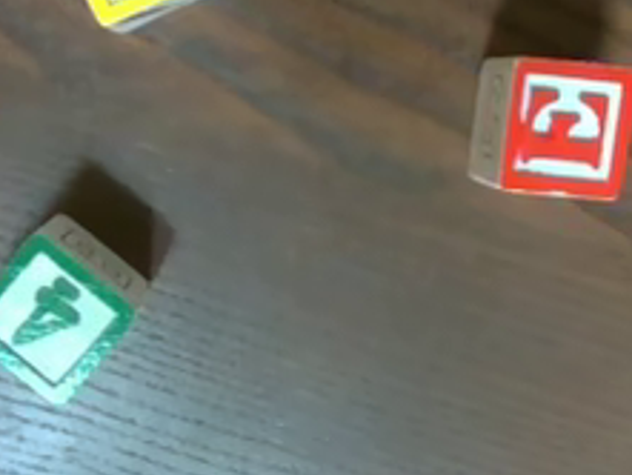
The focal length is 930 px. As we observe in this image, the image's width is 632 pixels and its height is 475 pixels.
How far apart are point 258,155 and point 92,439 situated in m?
0.087

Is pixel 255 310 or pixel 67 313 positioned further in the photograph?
pixel 255 310

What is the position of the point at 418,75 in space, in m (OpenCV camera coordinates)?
(0.026, -0.041, 0.237)

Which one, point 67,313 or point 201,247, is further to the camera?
point 201,247

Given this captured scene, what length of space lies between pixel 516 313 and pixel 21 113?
138 mm

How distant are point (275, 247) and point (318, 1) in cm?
6.3

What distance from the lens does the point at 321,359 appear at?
247mm

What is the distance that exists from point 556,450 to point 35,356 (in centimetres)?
14.1

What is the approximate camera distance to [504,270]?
0.810 feet

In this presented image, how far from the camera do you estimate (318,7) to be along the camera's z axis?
0.232 m

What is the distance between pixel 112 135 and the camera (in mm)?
232

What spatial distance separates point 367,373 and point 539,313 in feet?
0.159

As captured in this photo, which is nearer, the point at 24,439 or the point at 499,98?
the point at 499,98

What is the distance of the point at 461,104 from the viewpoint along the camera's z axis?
0.783 feet

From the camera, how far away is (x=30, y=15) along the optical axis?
226mm

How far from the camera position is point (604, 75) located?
0.210 meters

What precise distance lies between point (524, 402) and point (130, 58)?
0.138 m

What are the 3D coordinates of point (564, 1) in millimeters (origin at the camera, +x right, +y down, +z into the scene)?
(63, -60, 237)

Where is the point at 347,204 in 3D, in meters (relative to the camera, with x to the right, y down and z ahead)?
(0.008, -0.008, 0.241)

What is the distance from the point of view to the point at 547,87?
209mm

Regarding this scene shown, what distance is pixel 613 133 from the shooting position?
0.696ft
